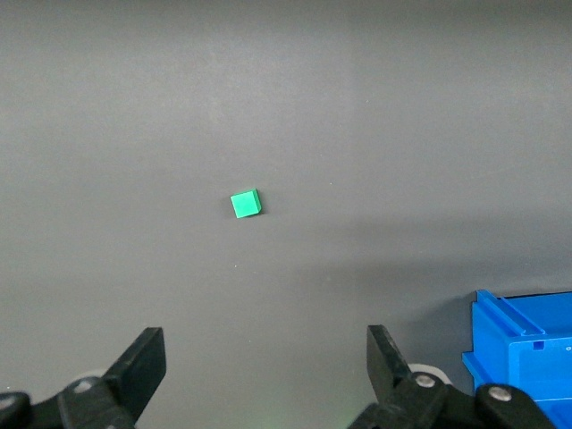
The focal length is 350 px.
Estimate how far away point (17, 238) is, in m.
0.601
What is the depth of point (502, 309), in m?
0.516
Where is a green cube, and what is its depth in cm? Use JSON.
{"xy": [245, 201], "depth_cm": 53.3}
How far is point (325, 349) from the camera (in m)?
0.617
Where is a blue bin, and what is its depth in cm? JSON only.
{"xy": [521, 332], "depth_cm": 45.4}
